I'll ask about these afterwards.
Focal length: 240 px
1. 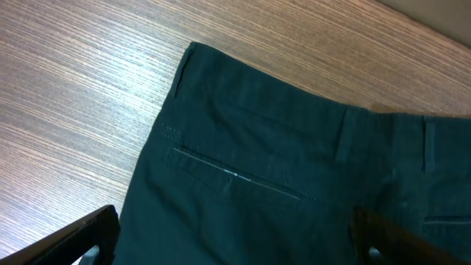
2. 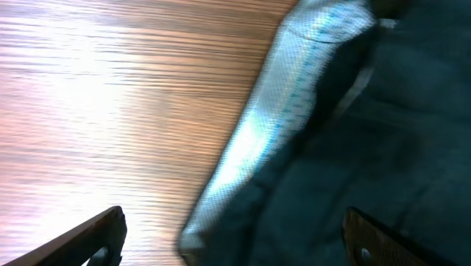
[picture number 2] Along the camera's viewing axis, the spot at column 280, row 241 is 16 centimeters out.
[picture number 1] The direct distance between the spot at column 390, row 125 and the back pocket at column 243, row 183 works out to 15 centimeters.
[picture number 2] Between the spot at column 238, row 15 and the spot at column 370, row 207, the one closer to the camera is the spot at column 238, row 15.
